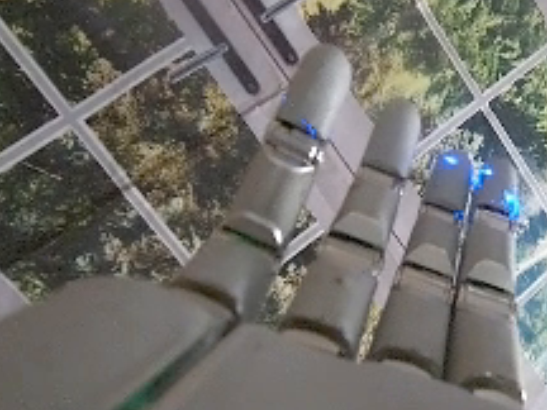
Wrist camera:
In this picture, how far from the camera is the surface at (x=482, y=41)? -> 585 millimetres
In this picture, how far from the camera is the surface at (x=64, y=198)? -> 584 millimetres
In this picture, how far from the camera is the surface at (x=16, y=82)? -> 583 millimetres
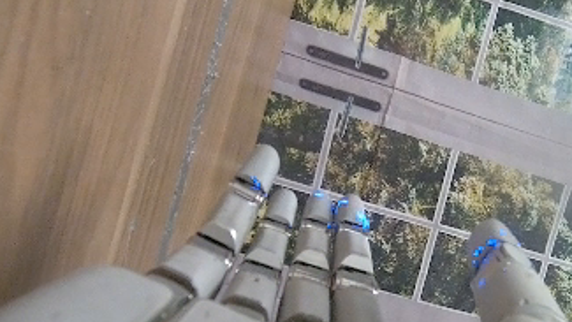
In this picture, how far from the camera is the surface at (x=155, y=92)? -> 275 millimetres
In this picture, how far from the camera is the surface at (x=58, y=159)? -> 201 millimetres
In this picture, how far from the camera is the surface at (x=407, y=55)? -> 597 millimetres
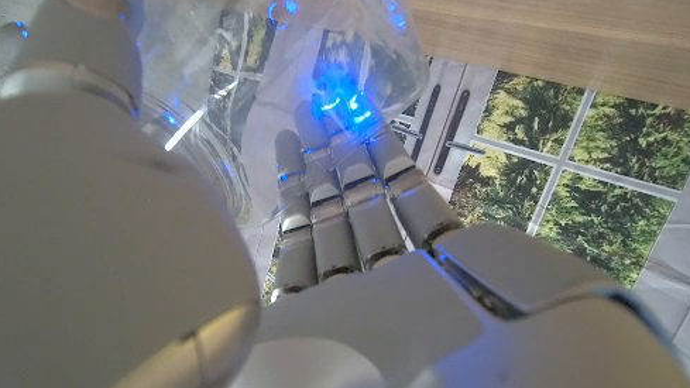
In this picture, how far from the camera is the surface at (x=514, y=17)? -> 302 millimetres
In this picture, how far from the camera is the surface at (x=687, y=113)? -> 378 millimetres
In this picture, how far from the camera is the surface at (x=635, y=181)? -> 396 millimetres
